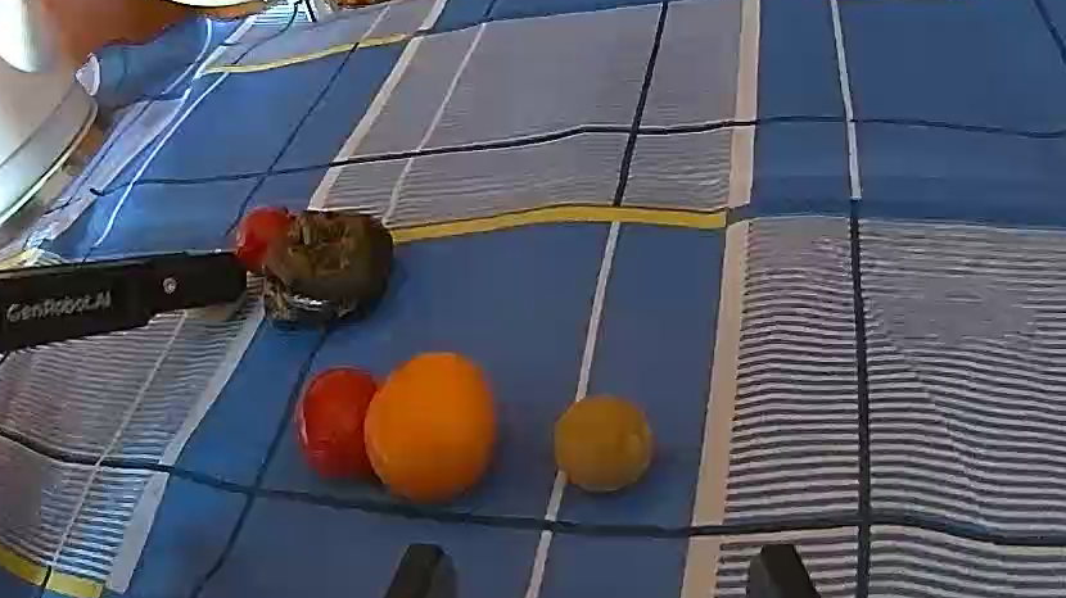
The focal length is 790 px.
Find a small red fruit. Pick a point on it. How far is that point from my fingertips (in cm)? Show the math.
Where the fingertips would meet: pixel (606, 570), depth: about 12.9 cm
Small red fruit: pixel (334, 404), depth: about 20.9 cm
Forward = object depth - fingertip depth = 20.9 - 12.9 = 8.0 cm
Right of the fingertips: about -7.4 cm
Down from the fingertips: about -2.2 cm
Distance = sqrt(forward^2 + right^2 + down^2) = sqrt(8.0^2 + (-7.4)^2 + (-2.2)^2) = 11.1 cm
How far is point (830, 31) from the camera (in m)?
0.30
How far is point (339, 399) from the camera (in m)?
0.21
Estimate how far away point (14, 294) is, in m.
0.15
